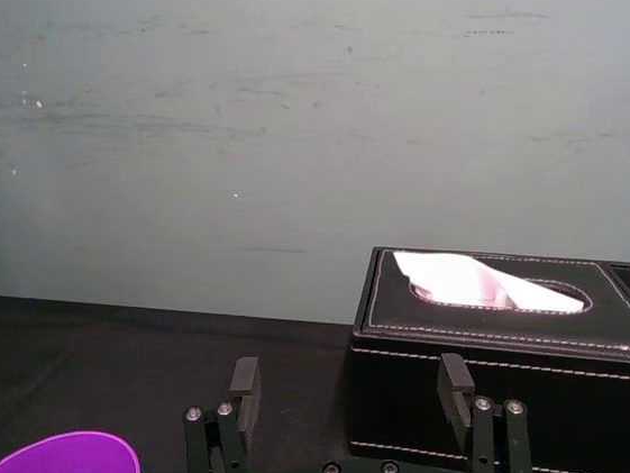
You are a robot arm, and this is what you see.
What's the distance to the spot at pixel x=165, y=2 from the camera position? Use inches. About 23.5 in.
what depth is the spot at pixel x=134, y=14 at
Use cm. About 61.2 cm.
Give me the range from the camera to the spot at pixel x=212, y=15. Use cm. About 59.2 cm.
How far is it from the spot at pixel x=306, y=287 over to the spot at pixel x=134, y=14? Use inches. About 18.6 in.
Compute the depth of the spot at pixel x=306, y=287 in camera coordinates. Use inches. About 28.6 in.
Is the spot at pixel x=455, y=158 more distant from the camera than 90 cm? No.
